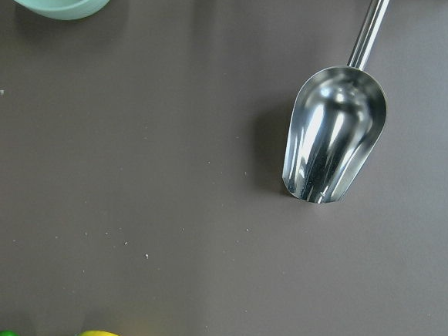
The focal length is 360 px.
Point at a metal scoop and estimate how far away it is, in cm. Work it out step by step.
Pixel: (338, 117)
Endpoints: (305, 83), (386, 103)
Size in the image = sqrt((386 - 305)^2 + (103 - 83)^2) = 83 px
Actual size: about 8.6 cm
Depth = focal length * actual size / size in the image = 360 * 8.6 / 83 = 37.3 cm
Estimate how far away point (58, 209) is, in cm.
39.6
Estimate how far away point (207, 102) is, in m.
0.413
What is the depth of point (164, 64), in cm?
41.8
